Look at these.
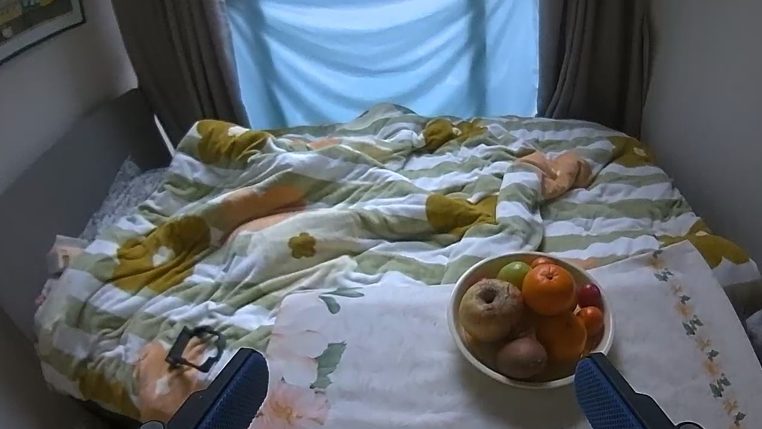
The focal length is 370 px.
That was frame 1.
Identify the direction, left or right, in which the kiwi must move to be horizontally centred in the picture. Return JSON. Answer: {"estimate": "left"}
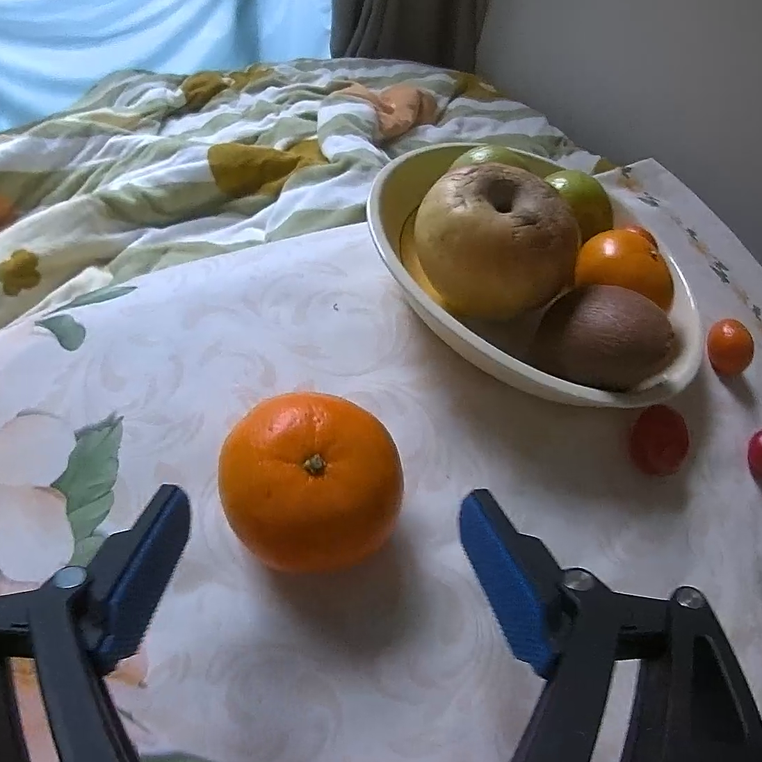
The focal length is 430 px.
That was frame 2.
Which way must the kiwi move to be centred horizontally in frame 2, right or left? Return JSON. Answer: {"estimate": "left"}
